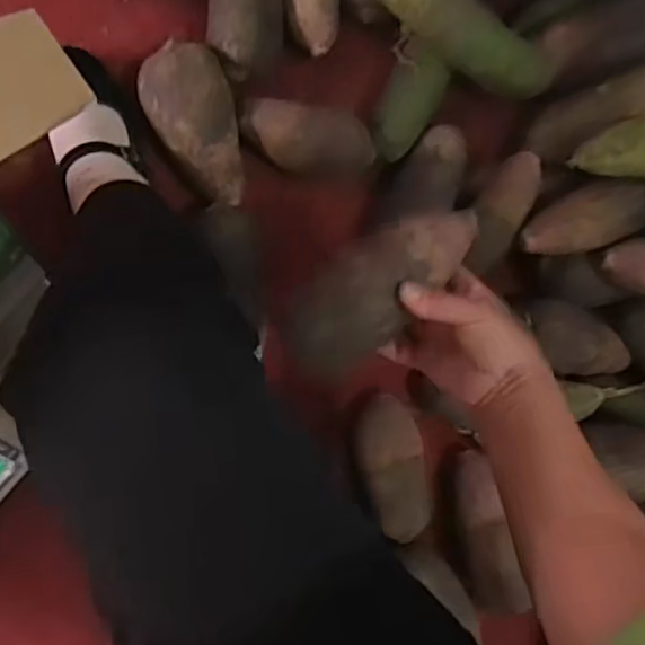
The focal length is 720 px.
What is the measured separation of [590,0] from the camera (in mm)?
775

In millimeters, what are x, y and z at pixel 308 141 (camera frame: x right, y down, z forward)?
(-15, -177, 703)

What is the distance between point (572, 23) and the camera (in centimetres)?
77.0

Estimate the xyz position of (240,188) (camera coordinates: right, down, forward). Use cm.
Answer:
(-8.1, -13.1, 69.9)

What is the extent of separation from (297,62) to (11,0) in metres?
0.294

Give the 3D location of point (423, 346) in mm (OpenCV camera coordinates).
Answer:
(78, 19, 567)

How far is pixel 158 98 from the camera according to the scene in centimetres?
66.9

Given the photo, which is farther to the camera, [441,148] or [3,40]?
[441,148]

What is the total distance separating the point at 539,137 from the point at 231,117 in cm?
32.6

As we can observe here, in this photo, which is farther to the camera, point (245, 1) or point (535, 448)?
point (245, 1)

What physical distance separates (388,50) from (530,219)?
0.776 ft

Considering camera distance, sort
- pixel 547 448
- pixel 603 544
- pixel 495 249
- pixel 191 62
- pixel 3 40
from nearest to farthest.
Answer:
pixel 3 40, pixel 603 544, pixel 547 448, pixel 191 62, pixel 495 249

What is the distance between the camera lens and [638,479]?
0.750 meters

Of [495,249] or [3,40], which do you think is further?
[495,249]

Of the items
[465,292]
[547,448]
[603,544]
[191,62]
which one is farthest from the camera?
[191,62]

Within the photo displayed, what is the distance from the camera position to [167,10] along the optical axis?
722 mm

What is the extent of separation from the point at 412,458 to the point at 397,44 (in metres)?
0.433

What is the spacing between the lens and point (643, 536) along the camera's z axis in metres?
0.403

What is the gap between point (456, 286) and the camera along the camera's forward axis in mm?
552

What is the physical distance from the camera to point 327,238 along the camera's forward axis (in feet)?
2.478

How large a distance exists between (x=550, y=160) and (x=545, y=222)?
72 mm

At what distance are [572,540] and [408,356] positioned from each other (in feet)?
0.645

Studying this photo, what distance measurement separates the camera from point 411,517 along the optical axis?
2.310 ft
